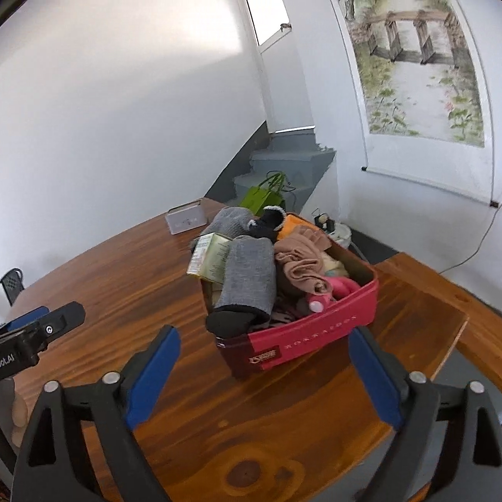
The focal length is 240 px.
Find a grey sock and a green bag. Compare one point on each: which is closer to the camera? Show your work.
Grey sock: pixel (245, 302), depth ≈ 20.1 cm
Green bag: pixel (258, 197), depth ≈ 138.2 cm
Depths: 20.1 < 138.2
Closer: grey sock
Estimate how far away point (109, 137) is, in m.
1.405
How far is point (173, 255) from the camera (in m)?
0.516
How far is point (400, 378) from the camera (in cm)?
6.5
